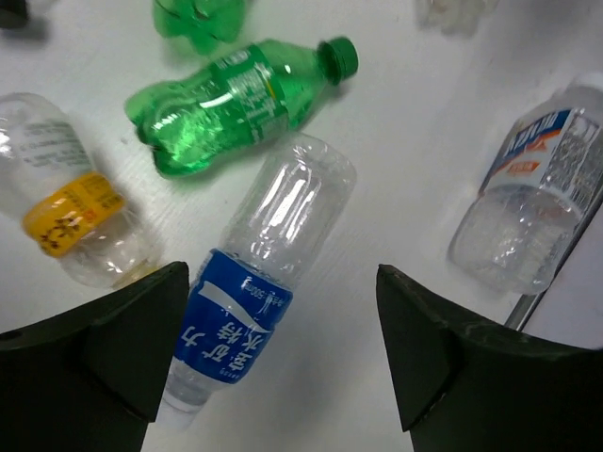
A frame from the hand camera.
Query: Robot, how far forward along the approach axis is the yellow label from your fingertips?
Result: Roughly 2 inches ahead of the tips.
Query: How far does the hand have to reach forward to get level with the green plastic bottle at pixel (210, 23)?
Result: 7 inches.
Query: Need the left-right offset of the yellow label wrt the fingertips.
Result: 5 inches left.
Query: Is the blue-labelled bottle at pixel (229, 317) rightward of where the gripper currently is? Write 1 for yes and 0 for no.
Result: 0
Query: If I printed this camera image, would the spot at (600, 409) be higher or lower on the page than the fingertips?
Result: The spot at (600, 409) is lower in the camera image.
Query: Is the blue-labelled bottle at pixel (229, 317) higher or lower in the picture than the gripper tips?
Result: The blue-labelled bottle at pixel (229, 317) is lower in the picture.
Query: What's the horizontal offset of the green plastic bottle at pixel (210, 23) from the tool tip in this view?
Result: For the green plastic bottle at pixel (210, 23): 2 inches left.
